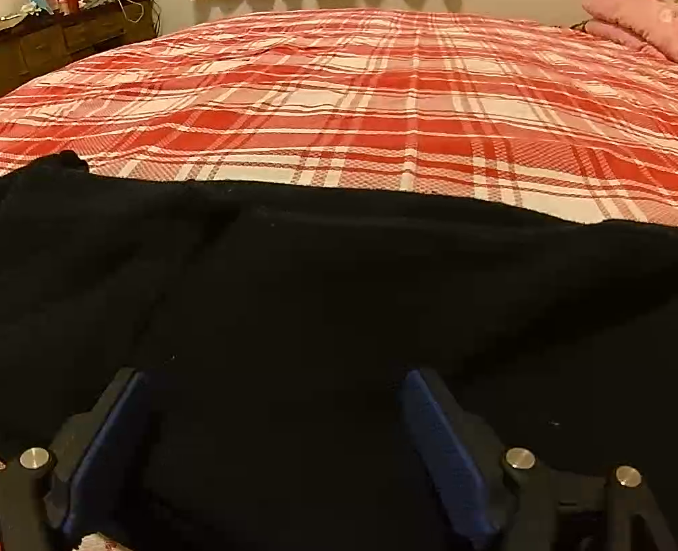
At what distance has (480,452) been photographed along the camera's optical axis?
2.98 inches

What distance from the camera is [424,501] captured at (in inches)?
3.43

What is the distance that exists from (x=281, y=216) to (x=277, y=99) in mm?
213

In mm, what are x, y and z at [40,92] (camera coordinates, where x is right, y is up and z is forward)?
(-436, 276, 456)

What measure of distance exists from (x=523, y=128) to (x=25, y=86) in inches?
28.90

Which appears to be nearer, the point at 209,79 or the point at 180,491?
the point at 180,491

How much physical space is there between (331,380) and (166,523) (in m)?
0.06

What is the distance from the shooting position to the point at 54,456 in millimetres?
61

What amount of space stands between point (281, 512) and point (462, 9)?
2.35 meters

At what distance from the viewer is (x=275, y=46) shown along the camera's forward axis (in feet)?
1.77

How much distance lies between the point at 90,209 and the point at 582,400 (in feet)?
0.69

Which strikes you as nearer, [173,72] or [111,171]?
[111,171]

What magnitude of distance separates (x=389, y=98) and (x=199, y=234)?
231 millimetres

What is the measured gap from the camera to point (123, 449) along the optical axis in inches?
3.21

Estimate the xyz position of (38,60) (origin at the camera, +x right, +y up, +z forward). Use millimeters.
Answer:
(-1318, 981, 1316)

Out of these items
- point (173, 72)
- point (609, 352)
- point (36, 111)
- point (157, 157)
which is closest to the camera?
point (609, 352)

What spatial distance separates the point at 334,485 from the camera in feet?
0.30

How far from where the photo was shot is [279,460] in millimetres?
96

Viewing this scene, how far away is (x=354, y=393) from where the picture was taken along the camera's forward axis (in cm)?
11.0

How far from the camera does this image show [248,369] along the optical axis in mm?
115

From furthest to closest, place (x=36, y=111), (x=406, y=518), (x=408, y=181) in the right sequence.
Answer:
(x=36, y=111), (x=408, y=181), (x=406, y=518)

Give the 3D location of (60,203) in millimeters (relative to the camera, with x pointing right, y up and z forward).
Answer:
(-140, 37, 174)

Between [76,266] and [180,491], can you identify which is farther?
[76,266]
